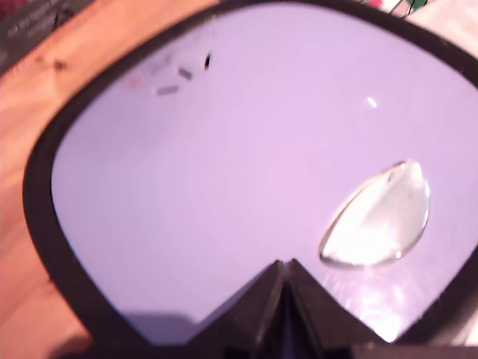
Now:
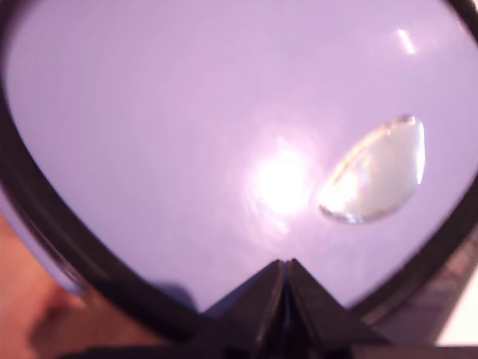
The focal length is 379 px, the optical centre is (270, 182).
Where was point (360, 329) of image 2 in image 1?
on the gripper
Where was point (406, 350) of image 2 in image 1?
on the gripper
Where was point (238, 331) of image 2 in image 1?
on the gripper
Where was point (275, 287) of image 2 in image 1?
on the gripper
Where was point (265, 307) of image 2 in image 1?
on the gripper
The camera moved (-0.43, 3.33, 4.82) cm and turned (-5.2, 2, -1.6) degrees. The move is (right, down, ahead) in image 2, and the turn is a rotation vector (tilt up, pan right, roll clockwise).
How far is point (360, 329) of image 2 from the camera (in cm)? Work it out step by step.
Match in image 1: it moves with the camera, so can't triangulate
Depth by eye ≈ 8.4 cm
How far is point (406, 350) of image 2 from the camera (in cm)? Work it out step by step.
Match in image 1: it moves with the camera, so can't triangulate
Depth by eye ≈ 5.7 cm
